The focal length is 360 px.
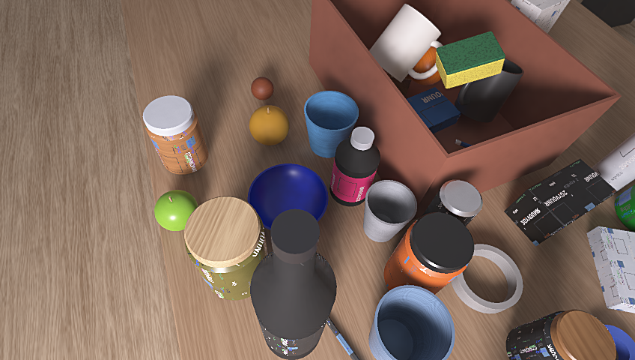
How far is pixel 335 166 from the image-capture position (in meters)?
0.523

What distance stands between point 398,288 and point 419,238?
0.061 metres

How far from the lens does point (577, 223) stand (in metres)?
0.586

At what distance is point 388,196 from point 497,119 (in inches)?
12.84

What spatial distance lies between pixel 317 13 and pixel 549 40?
0.380 m

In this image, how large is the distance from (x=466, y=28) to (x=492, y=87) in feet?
0.607

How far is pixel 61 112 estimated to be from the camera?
5.867 ft

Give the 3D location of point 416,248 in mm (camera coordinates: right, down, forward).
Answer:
(109, 75, 393)

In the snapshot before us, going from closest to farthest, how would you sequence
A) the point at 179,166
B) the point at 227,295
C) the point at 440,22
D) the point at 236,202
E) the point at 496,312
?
the point at 236,202
the point at 227,295
the point at 496,312
the point at 179,166
the point at 440,22

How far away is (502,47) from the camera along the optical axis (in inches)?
25.75

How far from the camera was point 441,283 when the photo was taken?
0.415 metres

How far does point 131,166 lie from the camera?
164.4 centimetres

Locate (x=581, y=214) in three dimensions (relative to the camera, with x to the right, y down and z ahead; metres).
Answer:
(0.374, 0.048, 0.510)

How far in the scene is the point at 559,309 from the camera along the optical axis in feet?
1.665

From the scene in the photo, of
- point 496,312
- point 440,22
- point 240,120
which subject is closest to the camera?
point 496,312

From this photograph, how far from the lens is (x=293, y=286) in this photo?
26.2 centimetres

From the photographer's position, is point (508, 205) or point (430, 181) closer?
point (430, 181)

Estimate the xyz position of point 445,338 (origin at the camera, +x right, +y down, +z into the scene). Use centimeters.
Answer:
(13.9, 17.2, 39.0)

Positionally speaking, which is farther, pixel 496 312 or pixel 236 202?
pixel 496 312

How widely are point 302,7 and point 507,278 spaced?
72.2cm

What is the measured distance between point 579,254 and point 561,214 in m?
0.102

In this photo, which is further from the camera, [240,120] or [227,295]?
[240,120]

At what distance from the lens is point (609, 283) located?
514 millimetres
